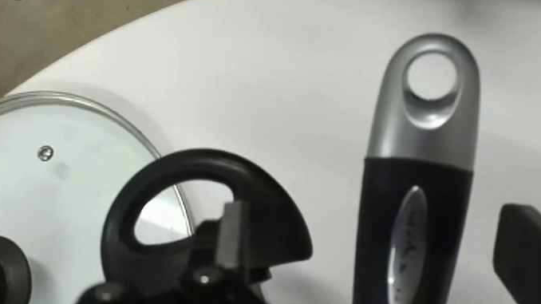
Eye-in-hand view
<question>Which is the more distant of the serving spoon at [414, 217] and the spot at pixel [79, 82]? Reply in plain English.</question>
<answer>The spot at pixel [79, 82], by depth.</answer>
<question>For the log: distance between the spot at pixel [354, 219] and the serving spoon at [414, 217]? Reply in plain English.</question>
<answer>Somewhere around 15.8 cm.</answer>
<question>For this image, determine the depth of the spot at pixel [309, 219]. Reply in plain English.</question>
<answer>It's 32.8 cm away.</answer>
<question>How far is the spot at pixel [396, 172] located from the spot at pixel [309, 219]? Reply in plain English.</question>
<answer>Somewhere around 16.8 cm.</answer>
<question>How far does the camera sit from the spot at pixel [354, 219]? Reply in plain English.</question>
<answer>It's about 31.9 cm away.</answer>
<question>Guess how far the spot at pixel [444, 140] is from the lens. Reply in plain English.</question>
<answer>About 16.1 cm.</answer>
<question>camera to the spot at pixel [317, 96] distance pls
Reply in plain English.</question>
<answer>Around 33.6 cm.</answer>
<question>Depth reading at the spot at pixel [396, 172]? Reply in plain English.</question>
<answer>16.3 cm or so.</answer>
